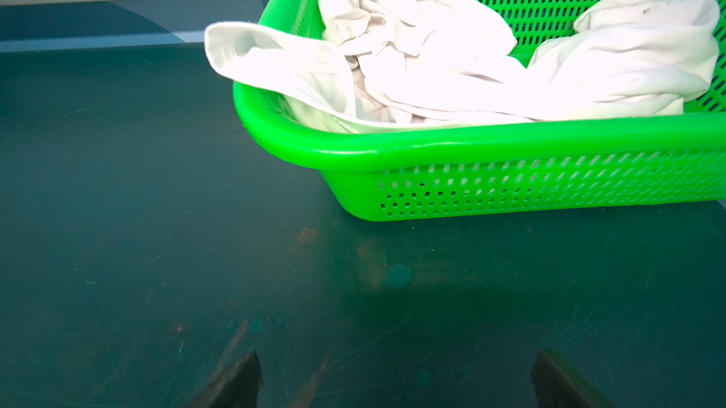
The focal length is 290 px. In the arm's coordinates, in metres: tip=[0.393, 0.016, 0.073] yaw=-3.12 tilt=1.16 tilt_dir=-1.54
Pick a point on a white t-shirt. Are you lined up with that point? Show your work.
White t-shirt: at (467, 57)
Going straight down, the gripper lands at: (388, 402)
Error right in the image ≈ 0.072 m
Error up in the image ≈ 0.238 m
Image right, in the arm's axes = (cos(yaw), sin(yaw)) = (cos(-3.12), sin(-3.12)) = (-1.000, -0.022)
Image up, in the arm's axes = (-sin(yaw), cos(yaw)) = (0.022, -1.000)
Move = error right * image right + error up * image up = 0.072 * (-1.000, -0.022) + 0.238 * (0.022, -1.000) = (-0.067, -0.240) m
Goal = tip + move = (0.393, 0.016) + (-0.067, -0.240) = (0.326, -0.224) m
Distance to move = sqrt((-0.067)^2 + (-0.240)^2) = 0.249 m
Lined up (within 0.02 m)? 0.249 >= 0.02, so no
